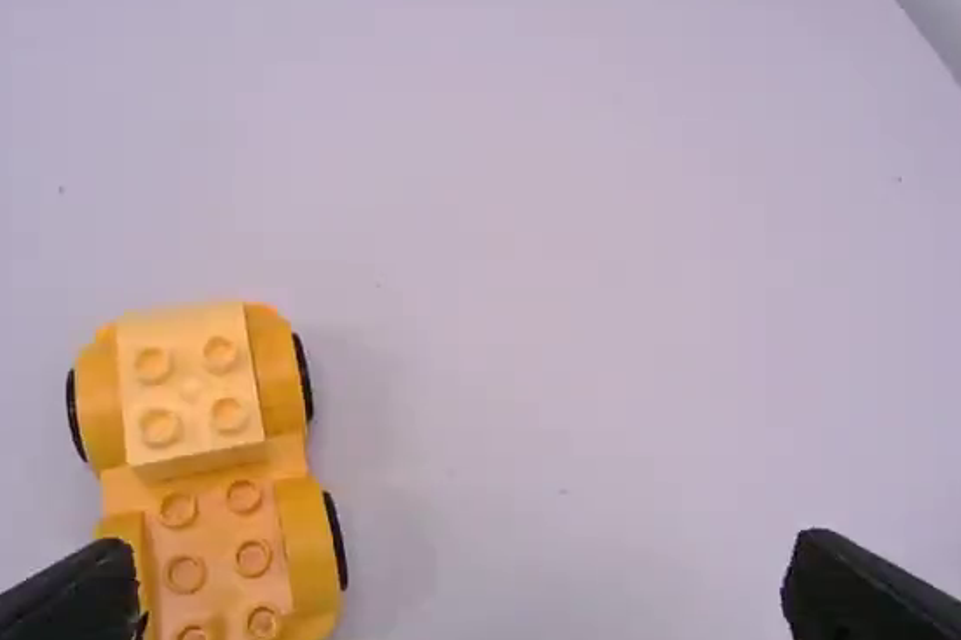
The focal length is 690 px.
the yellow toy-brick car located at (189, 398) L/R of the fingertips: Left.
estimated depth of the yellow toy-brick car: 7 in.
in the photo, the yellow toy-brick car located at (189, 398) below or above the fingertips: Above.
